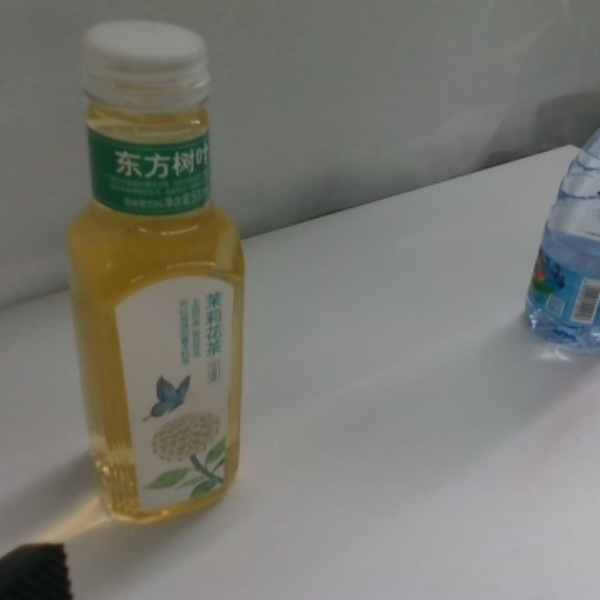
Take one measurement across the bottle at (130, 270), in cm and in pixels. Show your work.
Real span: about 6.0 cm
Endpoints: (70, 273), (241, 267)
Span in the image = sqrt((241 - 70)^2 + (273 - 267)^2) = 171 px
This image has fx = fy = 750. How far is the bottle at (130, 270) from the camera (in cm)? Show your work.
Distance from the camera = focal length * real span / span in the image = 750 * 6.0 / 171 = 26.3 cm
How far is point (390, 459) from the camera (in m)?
0.390
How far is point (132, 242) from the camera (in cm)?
26.1
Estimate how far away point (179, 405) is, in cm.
30.5
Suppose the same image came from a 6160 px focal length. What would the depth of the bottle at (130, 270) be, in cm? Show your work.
Distance from the camera = focal length * real span / span in the image = 6160 * 6.0 / 171 = 216.1 cm
